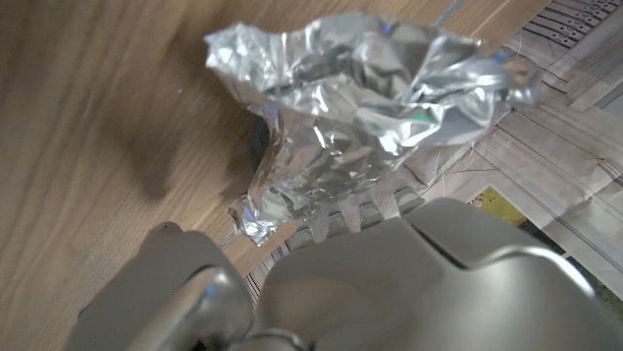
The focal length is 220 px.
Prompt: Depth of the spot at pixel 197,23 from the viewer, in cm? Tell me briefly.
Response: The range from the camera to the spot at pixel 197,23 is 9.4 centimetres.

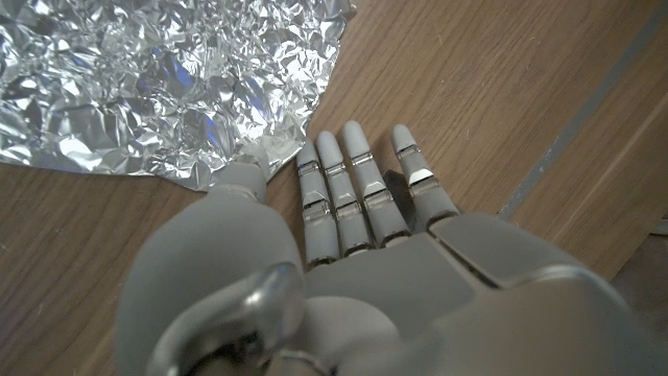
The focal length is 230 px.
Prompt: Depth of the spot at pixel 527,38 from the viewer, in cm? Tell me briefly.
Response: The range from the camera to the spot at pixel 527,38 is 21.4 centimetres.

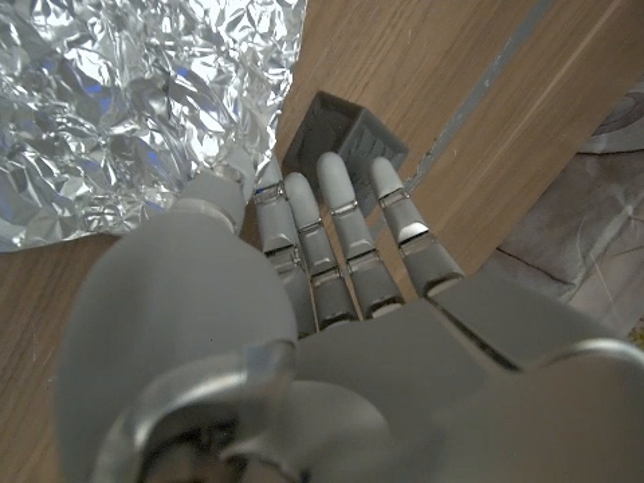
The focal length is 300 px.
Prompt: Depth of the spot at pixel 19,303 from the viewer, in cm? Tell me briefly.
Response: The range from the camera to the spot at pixel 19,303 is 17.1 centimetres.

